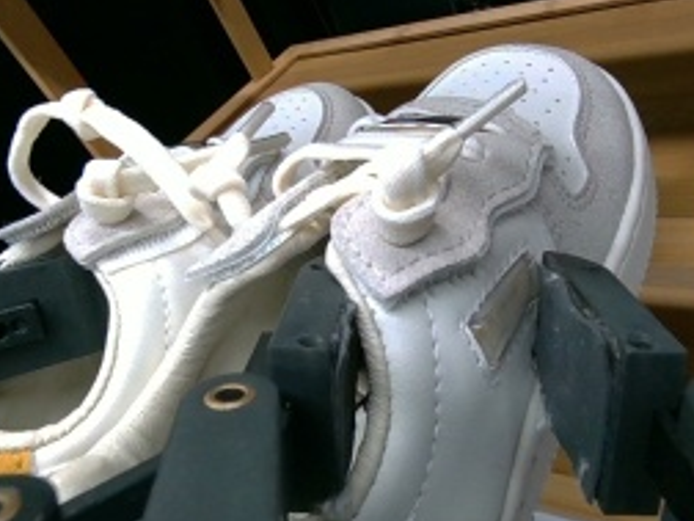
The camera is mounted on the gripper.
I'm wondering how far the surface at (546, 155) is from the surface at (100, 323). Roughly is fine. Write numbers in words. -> one hundred eight millimetres
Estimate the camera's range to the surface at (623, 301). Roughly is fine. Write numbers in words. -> seventy-eight millimetres
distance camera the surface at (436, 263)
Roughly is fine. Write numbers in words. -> eighty-eight millimetres
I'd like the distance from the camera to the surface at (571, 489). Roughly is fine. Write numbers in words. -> three hundred six millimetres
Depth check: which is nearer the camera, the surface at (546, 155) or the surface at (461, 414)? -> the surface at (461, 414)
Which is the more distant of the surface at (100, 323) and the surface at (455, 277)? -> the surface at (100, 323)
